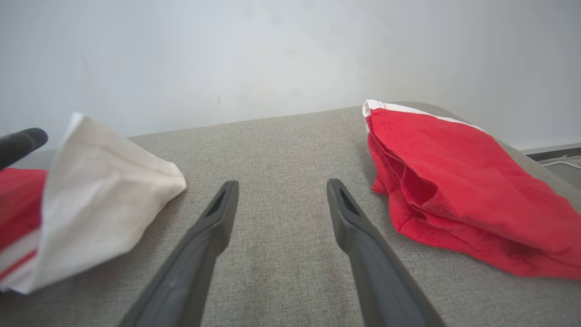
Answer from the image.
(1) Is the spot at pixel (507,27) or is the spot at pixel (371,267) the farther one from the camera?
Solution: I'd go with the spot at pixel (507,27).
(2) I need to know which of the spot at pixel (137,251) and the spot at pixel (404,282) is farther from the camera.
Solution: The spot at pixel (137,251) lies farther out.
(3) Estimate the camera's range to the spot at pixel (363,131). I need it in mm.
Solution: It's roughly 310 mm from the lens.
